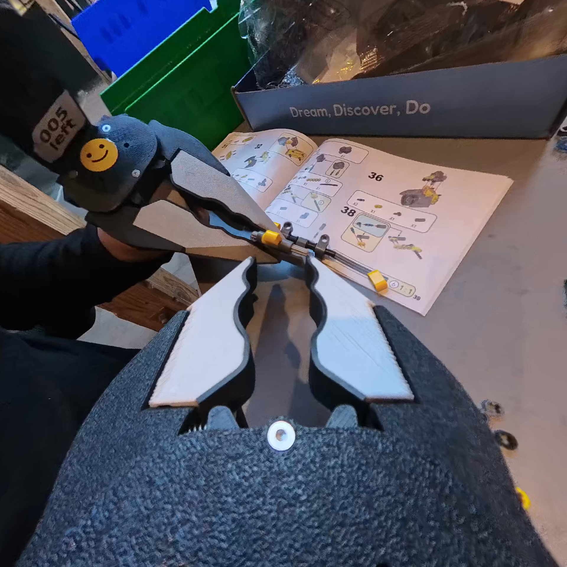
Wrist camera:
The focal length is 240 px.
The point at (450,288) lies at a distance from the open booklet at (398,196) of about 91 mm.
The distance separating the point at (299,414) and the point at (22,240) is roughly 829 mm.
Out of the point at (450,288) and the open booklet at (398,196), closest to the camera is the point at (450,288).
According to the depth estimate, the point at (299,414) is 155 mm from the camera.
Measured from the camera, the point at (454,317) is 148 mm away.
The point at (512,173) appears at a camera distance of 177 mm.
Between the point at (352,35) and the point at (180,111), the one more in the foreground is the point at (352,35).
